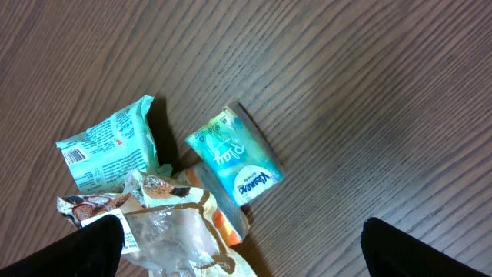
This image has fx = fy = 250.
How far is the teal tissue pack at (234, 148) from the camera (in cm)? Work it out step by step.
Physical size: about 7.3 cm
Edge pixels: (211, 119), (266, 190)
Apparent size = sqrt((266 - 211)^2 + (190 - 119)^2) = 90 px
Distance = focal length * physical size / apparent size = 250 * 7.3 / 90 = 20.3 cm
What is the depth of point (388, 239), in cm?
7.8
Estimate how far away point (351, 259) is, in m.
0.224
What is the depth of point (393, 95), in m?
0.195
